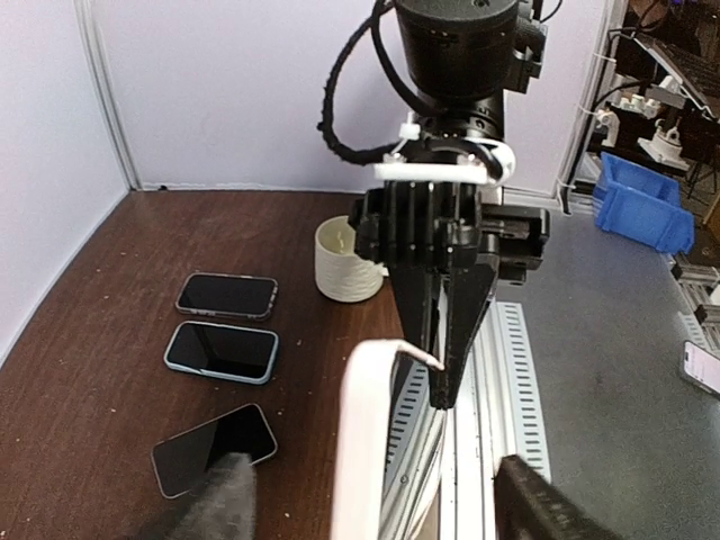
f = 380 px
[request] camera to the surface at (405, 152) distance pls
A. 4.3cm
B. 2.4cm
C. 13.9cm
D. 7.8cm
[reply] C
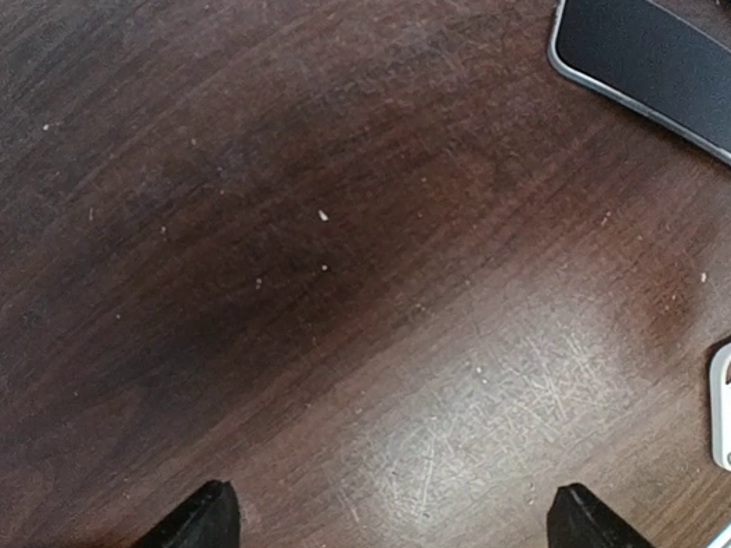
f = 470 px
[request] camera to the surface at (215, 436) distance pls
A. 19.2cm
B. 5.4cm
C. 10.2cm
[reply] A
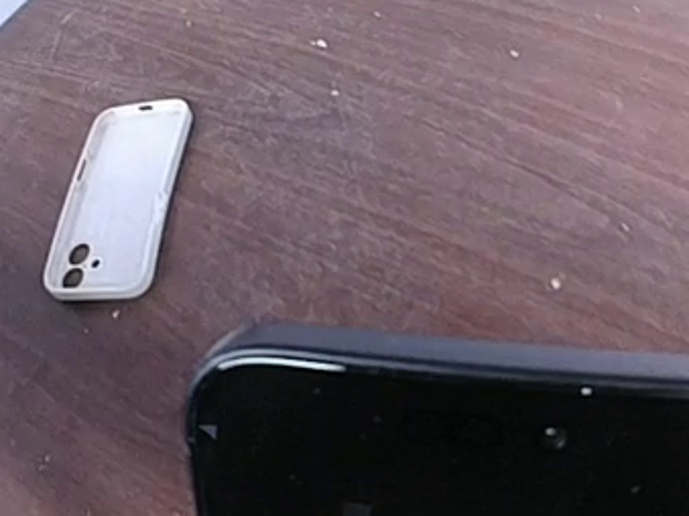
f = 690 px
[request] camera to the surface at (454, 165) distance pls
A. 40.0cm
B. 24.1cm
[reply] A
